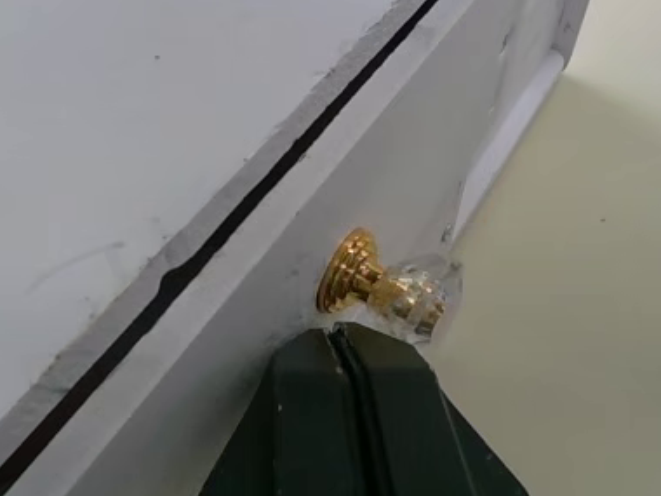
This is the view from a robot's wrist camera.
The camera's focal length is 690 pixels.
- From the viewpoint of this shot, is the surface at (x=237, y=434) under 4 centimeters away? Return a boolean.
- False
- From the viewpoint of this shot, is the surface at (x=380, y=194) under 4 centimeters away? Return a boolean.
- False
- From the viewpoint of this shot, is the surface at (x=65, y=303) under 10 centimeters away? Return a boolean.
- True
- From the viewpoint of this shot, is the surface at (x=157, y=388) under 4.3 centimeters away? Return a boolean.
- False
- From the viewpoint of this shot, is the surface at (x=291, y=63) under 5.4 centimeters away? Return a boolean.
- False
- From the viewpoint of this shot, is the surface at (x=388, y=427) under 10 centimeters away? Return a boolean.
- True
